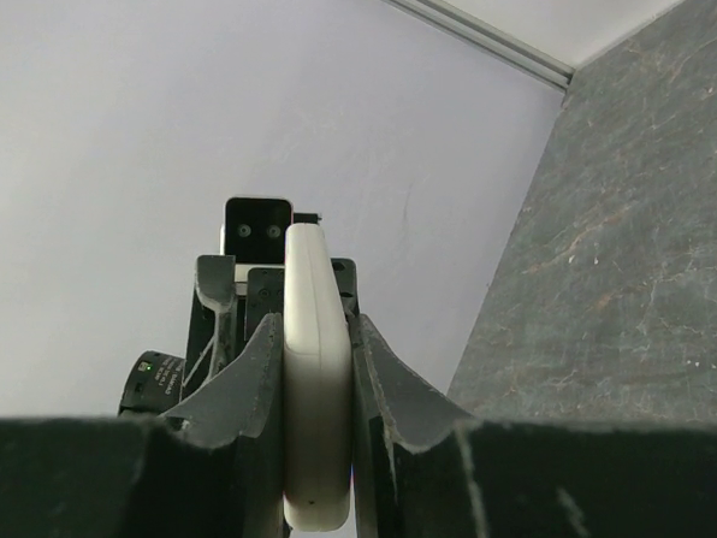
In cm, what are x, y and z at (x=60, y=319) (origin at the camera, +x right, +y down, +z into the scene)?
(-44.2, 7.5, 74.3)

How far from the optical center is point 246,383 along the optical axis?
9.2 cm

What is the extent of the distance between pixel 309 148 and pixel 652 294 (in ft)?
1.73

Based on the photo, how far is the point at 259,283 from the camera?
0.926ft

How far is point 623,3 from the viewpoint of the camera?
27.07 inches

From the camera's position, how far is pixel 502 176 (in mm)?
868

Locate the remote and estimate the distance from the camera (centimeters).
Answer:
[316,384], 11.0 centimeters

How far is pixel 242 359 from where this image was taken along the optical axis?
107 millimetres

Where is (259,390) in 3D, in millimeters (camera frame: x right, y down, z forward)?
(-17, 21, 90)

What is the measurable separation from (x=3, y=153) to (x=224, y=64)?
35.2cm

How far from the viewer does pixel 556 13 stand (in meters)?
0.76

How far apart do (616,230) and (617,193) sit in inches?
2.06

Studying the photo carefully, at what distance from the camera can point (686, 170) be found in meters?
0.48

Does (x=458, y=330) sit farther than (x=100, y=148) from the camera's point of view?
Yes

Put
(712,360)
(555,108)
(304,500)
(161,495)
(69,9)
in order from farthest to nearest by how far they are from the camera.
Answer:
1. (555,108)
2. (69,9)
3. (712,360)
4. (304,500)
5. (161,495)

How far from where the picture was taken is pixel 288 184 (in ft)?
2.65
